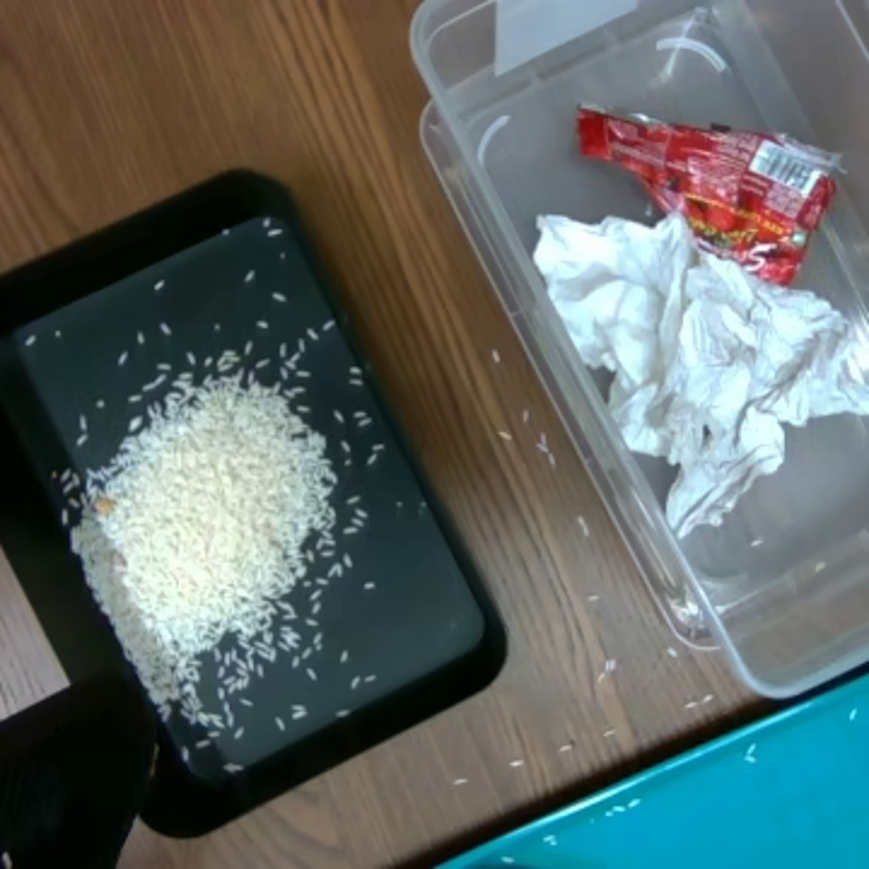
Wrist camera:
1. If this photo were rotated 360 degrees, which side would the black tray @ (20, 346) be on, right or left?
Left.
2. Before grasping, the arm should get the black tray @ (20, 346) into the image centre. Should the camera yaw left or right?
Left.
